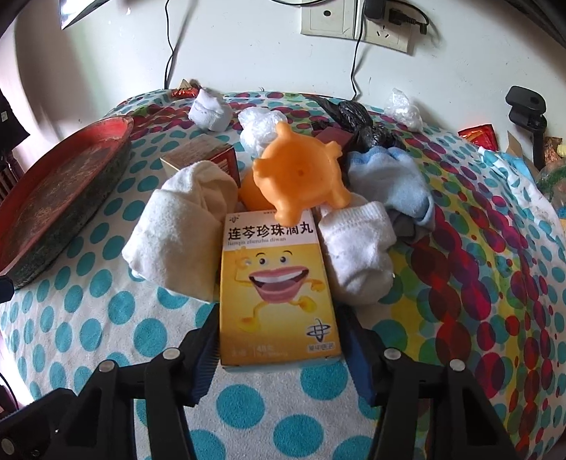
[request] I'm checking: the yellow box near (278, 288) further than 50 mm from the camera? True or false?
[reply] True.
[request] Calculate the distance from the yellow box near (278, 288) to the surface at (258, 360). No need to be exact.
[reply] About 34 mm.
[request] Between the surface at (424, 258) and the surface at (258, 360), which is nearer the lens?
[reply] Going with the surface at (258, 360).
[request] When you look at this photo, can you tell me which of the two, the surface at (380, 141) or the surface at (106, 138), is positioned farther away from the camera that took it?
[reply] The surface at (106, 138) is farther.
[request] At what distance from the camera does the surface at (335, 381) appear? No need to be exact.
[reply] Maybe 100 mm.
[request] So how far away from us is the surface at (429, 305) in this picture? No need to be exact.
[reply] The camera is 124 mm from the surface at (429, 305).
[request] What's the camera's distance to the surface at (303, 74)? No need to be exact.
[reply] Close to 338 mm.
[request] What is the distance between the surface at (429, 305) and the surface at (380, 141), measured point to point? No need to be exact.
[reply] approx 149 mm
